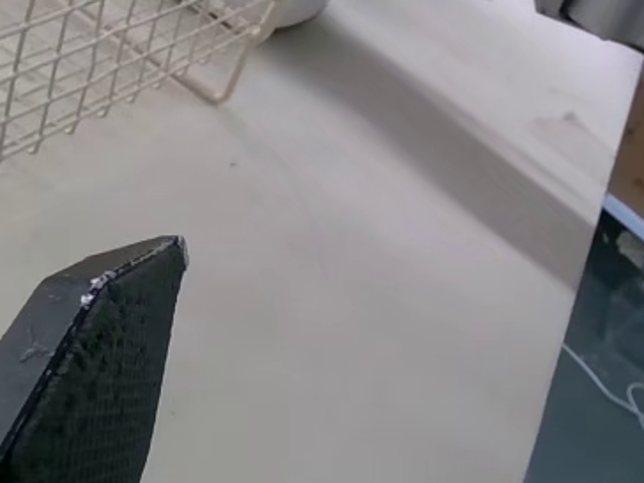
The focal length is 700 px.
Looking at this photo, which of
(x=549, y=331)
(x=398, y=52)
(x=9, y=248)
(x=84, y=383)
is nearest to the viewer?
(x=84, y=383)

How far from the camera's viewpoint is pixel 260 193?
262 mm

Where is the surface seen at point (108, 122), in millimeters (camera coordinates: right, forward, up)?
(-75, 249, 42)

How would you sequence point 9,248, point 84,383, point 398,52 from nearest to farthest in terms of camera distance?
point 84,383 < point 9,248 < point 398,52

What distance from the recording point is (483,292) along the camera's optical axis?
28.4 cm

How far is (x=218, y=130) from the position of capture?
27.6 centimetres

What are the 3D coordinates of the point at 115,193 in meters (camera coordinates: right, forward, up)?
(-0.066, 0.229, 0.016)

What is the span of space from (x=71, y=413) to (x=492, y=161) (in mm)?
320

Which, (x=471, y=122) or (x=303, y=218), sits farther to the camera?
(x=471, y=122)

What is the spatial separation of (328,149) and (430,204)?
0.171ft

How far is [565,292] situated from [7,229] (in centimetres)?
22.9

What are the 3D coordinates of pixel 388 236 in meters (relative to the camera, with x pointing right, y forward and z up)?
(0.027, 0.280, 0.002)

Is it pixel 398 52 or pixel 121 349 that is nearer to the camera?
pixel 121 349

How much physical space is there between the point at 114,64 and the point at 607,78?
41.0 cm

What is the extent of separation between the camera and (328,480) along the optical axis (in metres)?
0.194

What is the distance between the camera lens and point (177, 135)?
262 mm

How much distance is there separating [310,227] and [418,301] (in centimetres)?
4.9

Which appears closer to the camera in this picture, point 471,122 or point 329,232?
point 329,232

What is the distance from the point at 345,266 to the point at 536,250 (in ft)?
0.376

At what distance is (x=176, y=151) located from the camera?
0.255 metres

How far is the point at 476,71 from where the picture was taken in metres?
0.430

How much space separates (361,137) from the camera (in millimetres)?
319

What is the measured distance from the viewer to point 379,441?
0.210 m
